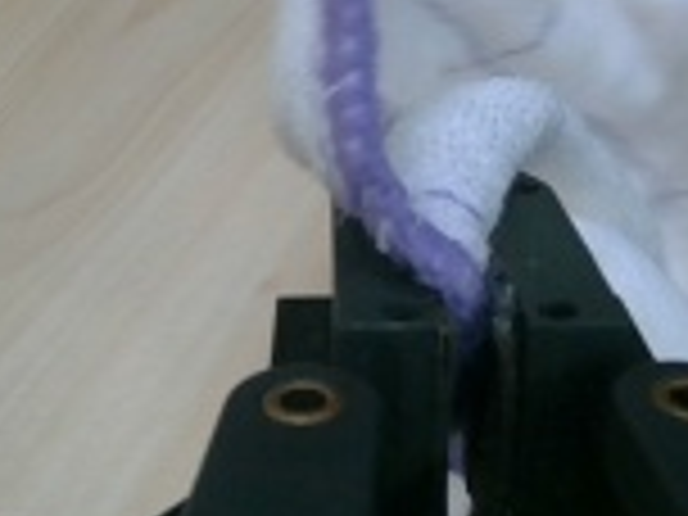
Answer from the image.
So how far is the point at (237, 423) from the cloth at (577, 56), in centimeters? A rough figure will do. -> ~9 centimeters
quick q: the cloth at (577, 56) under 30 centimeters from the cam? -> Yes
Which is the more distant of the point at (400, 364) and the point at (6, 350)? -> The point at (6, 350)
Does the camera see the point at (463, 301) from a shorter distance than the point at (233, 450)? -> No
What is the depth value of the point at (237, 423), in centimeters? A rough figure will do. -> ~7 centimeters
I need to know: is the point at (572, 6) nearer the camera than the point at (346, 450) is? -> No
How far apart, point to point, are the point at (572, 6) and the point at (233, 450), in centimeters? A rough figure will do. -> ~10 centimeters
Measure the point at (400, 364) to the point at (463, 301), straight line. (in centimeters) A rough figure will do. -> ~1 centimeter
